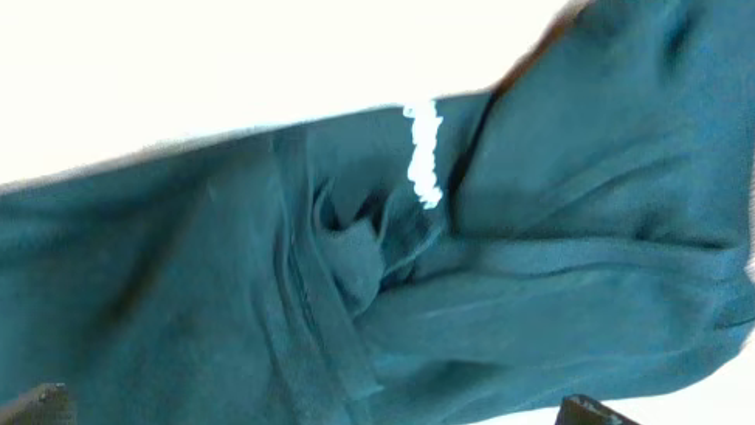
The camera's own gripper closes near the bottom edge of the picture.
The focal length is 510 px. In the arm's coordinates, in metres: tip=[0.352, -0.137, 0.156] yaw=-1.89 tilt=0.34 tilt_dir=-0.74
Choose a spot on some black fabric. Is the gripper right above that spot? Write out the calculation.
Black fabric: pixel (276, 317)
Where the gripper would land: (271, 262)
Gap right in the picture ≈ 0.002 m
Gap up in the picture ≈ -0.026 m
Picture right, in the arm's axes = (cos(yaw), sin(yaw)) = (cos(-1.89), sin(-1.89)) = (-0.314, -0.949)
Picture up, in the arm's axes = (-sin(yaw), cos(yaw)) = (0.949, -0.314)
Move = gap right × picture right + gap up × picture up = 0.002 × (-0.314, -0.949) + (-0.026) × (0.949, -0.314) = (-0.025, 0.006) m
New position = tip + move = (0.352, -0.137) + (-0.025, 0.006) = (0.327, -0.131) m
Length of the move = √((-0.025)² + 0.006²) = 0.026 m
Lined up (within 0.02 m)? 0.026 ≥ 0.02, so no
